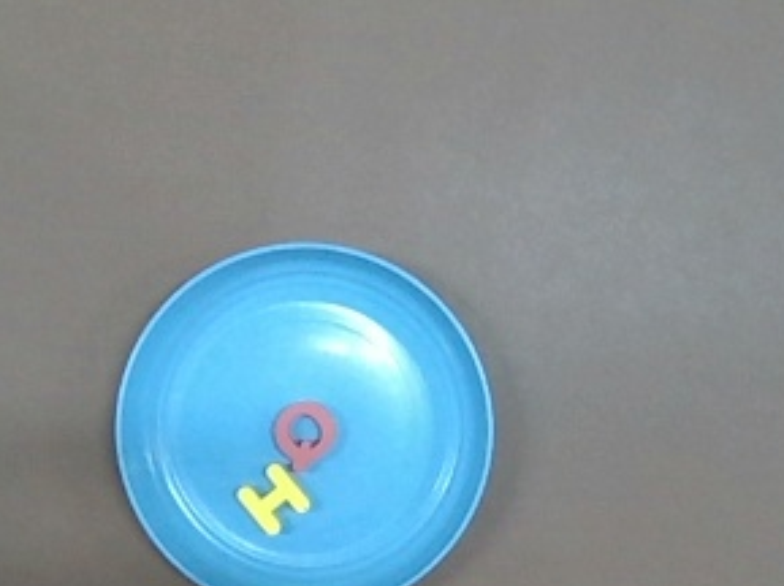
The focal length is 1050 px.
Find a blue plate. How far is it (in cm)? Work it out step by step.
Pixel: (307, 430)
Endpoints: (118, 430), (492, 430)
Apparent size = 492 - 118 = 374 px
True size: about 19.7 cm
Distance = focal length * true size / apparent size = 1050 * 19.7 / 374 = 55.3 cm
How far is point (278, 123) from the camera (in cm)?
56.1
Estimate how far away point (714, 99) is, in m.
0.56
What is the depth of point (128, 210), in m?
0.56
